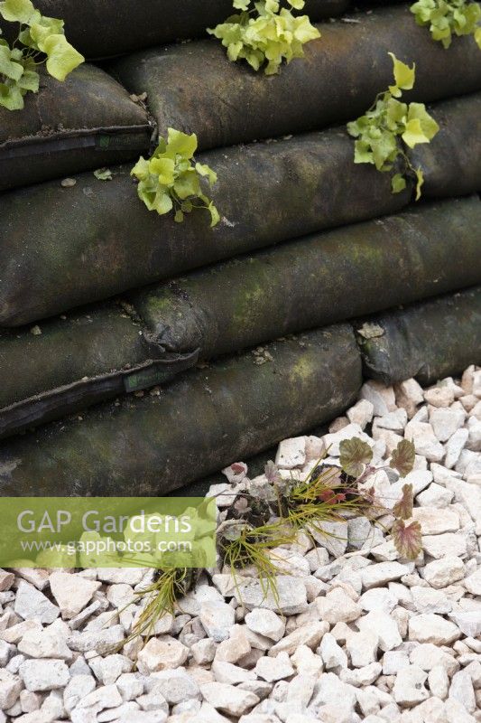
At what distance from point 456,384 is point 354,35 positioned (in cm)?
114

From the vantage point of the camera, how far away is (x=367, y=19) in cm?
284

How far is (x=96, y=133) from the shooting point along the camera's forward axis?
7.21ft

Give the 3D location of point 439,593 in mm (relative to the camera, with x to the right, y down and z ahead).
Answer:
(456, 532, 2096)

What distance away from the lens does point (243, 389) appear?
254 cm

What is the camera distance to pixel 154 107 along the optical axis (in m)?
2.35

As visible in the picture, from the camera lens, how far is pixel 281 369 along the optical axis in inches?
103

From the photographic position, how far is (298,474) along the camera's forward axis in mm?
2506

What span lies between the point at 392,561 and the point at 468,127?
5.01 ft

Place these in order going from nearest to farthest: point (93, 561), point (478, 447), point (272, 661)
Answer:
point (272, 661) → point (93, 561) → point (478, 447)

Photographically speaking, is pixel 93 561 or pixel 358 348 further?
pixel 358 348

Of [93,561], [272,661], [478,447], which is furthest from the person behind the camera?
[478,447]

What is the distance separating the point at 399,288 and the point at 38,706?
5.35 ft

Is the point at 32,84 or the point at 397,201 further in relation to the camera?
the point at 397,201

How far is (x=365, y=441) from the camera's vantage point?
2502 mm

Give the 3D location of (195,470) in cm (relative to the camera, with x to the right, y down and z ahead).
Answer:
(-12, 30, 248)

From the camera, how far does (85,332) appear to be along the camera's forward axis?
2312 millimetres

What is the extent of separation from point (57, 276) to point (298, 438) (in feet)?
2.83

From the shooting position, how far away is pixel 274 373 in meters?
2.60

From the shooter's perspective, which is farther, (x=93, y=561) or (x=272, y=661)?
(x=93, y=561)

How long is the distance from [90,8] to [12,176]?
18.9 inches

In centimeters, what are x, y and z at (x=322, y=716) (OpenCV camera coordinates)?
(16, 69, 177)

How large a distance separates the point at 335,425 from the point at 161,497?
62 cm
